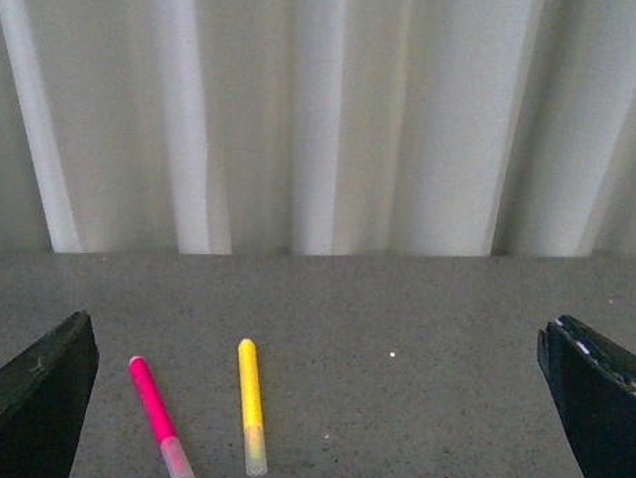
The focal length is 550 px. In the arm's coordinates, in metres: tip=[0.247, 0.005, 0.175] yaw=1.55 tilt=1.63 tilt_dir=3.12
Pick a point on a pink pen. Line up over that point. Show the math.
Pink pen: pixel (163, 428)
Where the gripper would land: below the picture
Offset right in the picture ≈ -0.093 m
Offset up in the picture ≈ 0.215 m
Picture right, in the arm's axes = (cos(yaw), sin(yaw)) = (cos(1.55), sin(1.55)) = (0.021, 1.000)
Picture up, in the arm's axes = (-sin(yaw), cos(yaw)) = (-1.000, 0.021)
Move = offset right * picture right + offset up * picture up = -0.093 * (0.021, 1.000) + 0.215 * (-1.000, 0.021) = (-0.217, -0.088) m
Goal = tip + move = (0.247, 0.005) + (-0.217, -0.088) = (0.030, -0.083) m
Distance to move = sqrt((-0.217)^2 + (-0.088)^2) = 0.234 m
Lined up to begin with (within 0.02 m)? 0.234 >= 0.02, so no
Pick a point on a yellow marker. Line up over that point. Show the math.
Yellow marker: pixel (251, 399)
Where the gripper would land: below the picture
Offset right in the picture ≈ -0.026 m
Offset up in the picture ≈ 0.240 m
Picture right, in the arm's axes = (cos(yaw), sin(yaw)) = (cos(1.55), sin(1.55)) = (0.021, 1.000)
Picture up, in the arm's axes = (-sin(yaw), cos(yaw)) = (-1.000, 0.021)
Move = offset right * picture right + offset up * picture up = -0.026 * (0.021, 1.000) + 0.240 * (-1.000, 0.021) = (-0.241, -0.021) m
Goal = tip + move = (0.247, 0.005) + (-0.241, -0.021) = (0.006, -0.016) m
Distance to move = sqrt((-0.241)^2 + (-0.021)^2) = 0.242 m
Lined up to begin with (within 0.02 m)? 0.242 >= 0.02, so no
